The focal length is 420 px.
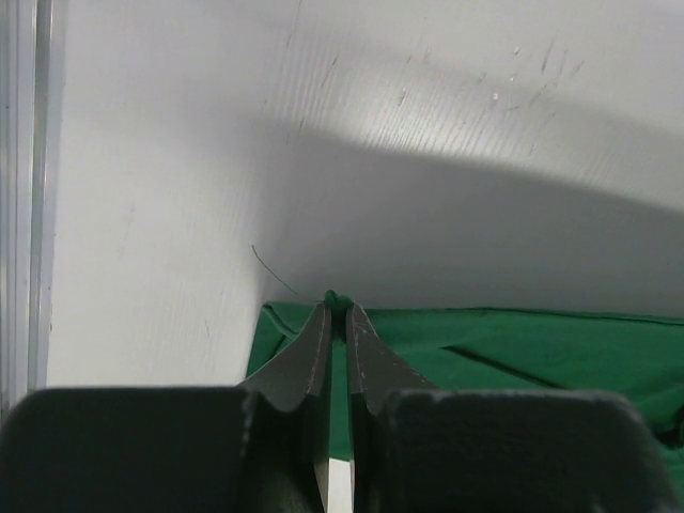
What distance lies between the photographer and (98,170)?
266 millimetres

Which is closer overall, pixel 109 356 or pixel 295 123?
pixel 295 123

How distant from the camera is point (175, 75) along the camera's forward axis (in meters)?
0.241

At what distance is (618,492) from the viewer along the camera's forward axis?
2.9 centimetres

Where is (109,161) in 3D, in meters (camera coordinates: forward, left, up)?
(0.263, 0.149, 0.064)

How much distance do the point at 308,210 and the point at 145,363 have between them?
0.192 m

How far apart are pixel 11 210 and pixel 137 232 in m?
0.082

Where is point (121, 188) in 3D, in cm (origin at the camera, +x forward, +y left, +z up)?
(27.2, 14.6, 4.9)

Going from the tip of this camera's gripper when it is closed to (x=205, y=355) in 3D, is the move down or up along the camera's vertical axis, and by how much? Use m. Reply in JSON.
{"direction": "down", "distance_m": 0.058}

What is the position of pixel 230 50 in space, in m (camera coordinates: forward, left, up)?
(0.236, 0.065, 0.120)

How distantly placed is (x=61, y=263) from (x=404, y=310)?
9.82 inches

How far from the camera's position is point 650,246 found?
303 millimetres

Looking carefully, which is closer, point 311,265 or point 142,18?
point 142,18

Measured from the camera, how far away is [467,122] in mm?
258

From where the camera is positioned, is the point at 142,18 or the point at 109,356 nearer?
the point at 142,18

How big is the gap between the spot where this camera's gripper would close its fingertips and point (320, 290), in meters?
0.165

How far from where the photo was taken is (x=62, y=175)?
267mm

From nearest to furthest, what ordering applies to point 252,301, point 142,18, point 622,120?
point 142,18 → point 622,120 → point 252,301

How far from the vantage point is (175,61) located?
0.779 feet

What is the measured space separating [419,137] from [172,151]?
0.508 feet

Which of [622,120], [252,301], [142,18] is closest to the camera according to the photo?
[142,18]

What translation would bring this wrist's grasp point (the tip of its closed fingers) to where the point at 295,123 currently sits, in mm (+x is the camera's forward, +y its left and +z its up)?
(106, 29, 102)

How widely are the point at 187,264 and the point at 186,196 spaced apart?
52mm

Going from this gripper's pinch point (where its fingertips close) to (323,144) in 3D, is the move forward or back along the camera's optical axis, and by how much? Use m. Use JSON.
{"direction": "forward", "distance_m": 0.113}

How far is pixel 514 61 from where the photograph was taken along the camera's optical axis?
242 millimetres

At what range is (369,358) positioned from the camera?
0.093 m

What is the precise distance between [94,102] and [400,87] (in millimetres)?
182
